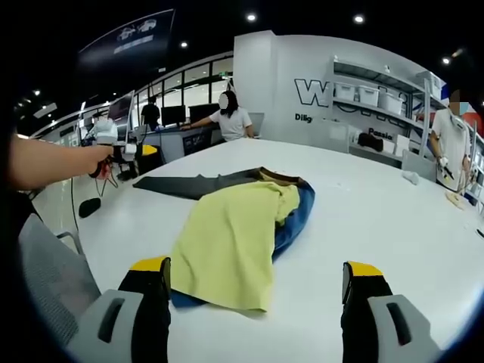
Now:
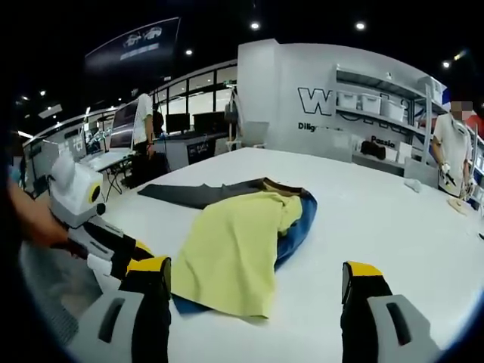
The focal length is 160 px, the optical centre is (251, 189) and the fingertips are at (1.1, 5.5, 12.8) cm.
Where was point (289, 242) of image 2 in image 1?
[287, 232]
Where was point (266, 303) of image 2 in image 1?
[264, 296]
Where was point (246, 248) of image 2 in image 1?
[243, 238]
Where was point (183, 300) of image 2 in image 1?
[179, 294]
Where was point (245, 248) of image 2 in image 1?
[242, 238]
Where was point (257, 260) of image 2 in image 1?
[254, 251]
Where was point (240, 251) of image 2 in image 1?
[236, 242]
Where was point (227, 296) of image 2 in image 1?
[223, 288]
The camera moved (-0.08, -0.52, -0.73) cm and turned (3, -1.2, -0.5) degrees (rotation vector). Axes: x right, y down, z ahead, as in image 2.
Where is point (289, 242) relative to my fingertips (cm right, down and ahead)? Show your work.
Same point in image 1: (287, 232)
Lens distortion: small
Without the rotation = (287, 232) rotated by (-3, 1.2, 0.5) degrees = (291, 242)
Parallax in x = 291 - 289 = 2 px, too small to triangulate
Depth by eye ≈ 25.8 cm
Right of the camera ≈ 6.4 cm
Down from the camera ≈ 9.0 cm
From the fingertips = (right, down, depth) - fingertips = (6.4, 9.0, 25.8) - (1.1, 5.5, 12.8) = (5.3, 3.5, 13.0) cm
Between the fingers? no
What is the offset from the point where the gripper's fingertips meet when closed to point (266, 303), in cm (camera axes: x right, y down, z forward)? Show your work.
Same point in image 1: (264, 296)
Lens distortion: too large to triangulate
Depth by eye ≈ 16.7 cm
Right of the camera ≈ 1.9 cm
Down from the camera ≈ 14.6 cm
From the fingertips = (right, down, depth) - fingertips = (1.9, 14.6, 16.7) - (1.1, 5.5, 12.8) = (0.8, 9.1, 3.9) cm
Between the fingers? no
